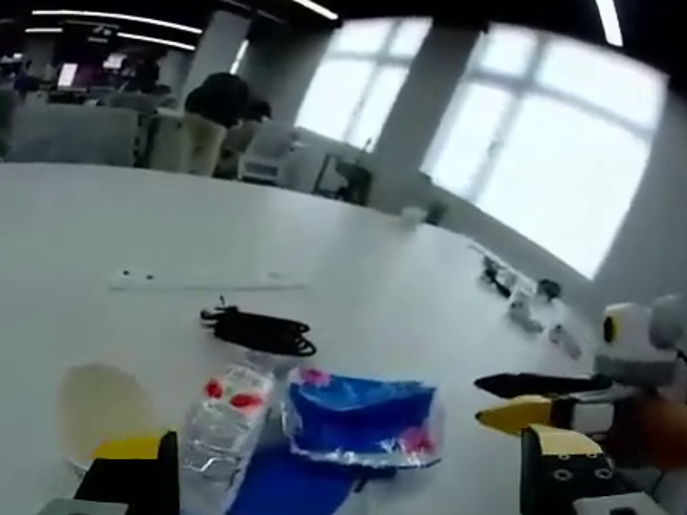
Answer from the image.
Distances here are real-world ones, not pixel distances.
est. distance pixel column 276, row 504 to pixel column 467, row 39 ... 3.42 m.
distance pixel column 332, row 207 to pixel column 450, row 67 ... 2.42 m.
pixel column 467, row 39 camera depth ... 2.45 m.
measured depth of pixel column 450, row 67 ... 2.61 m.
